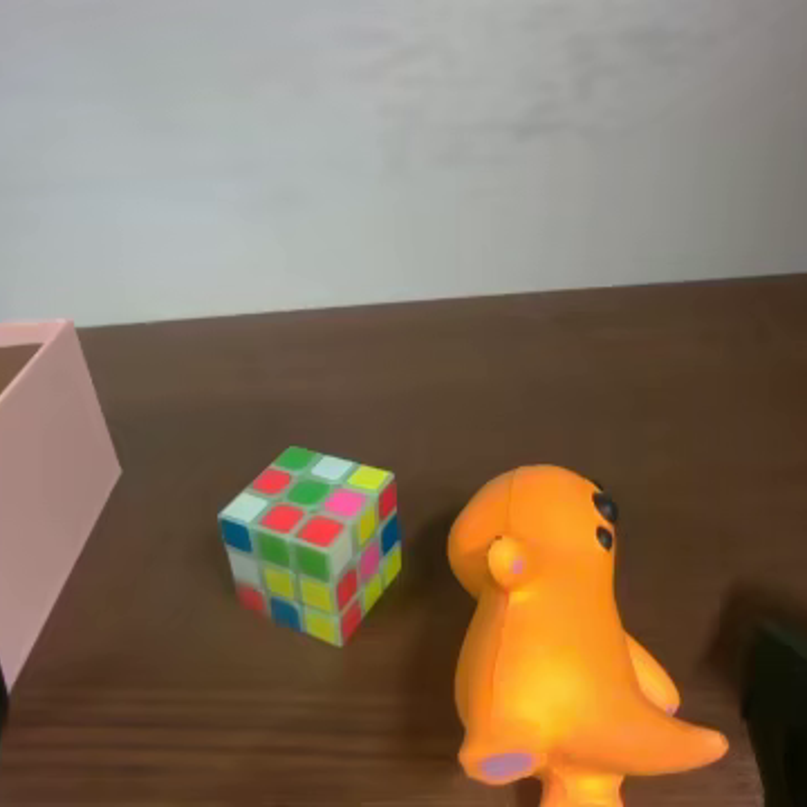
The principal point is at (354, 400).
so where's the orange toy relative to the camera? x, y, z please, in cm, axes x right, y down, z forward. (6.5, 9.0, 22.0)
